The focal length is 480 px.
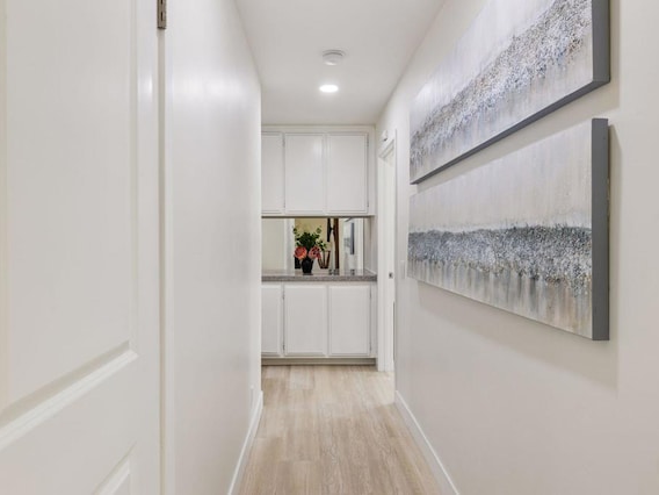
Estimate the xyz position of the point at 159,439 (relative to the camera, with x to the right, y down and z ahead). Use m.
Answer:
(-0.38, 0.43, 1.06)

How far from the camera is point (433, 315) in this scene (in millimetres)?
2497

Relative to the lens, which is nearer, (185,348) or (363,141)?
(185,348)

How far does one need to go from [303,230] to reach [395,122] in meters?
1.78

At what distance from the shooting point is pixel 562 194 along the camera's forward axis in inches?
47.7

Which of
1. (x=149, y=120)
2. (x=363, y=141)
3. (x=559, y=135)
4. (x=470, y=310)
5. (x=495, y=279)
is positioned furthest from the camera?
(x=363, y=141)

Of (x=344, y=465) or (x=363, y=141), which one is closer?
(x=344, y=465)

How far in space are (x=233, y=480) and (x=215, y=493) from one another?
427 mm

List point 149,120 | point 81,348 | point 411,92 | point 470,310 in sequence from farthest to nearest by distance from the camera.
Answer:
point 411,92
point 470,310
point 149,120
point 81,348

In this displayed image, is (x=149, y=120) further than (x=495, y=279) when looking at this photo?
No

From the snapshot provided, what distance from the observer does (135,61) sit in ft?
3.00

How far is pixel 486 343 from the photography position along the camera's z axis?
1.79m

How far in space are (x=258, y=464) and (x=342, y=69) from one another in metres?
2.55

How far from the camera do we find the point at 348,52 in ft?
9.82

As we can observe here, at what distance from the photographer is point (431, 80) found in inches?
97.3

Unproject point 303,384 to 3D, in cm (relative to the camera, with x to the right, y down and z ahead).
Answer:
(-23, 117, 408)

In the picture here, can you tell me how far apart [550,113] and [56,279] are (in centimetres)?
127

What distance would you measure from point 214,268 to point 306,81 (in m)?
2.19

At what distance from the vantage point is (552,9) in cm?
127

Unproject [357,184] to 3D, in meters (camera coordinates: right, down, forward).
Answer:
(0.28, -0.64, 4.80)

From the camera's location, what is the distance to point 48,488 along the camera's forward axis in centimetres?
60

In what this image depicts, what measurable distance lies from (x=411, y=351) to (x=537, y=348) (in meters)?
1.66

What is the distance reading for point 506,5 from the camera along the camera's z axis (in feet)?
5.14
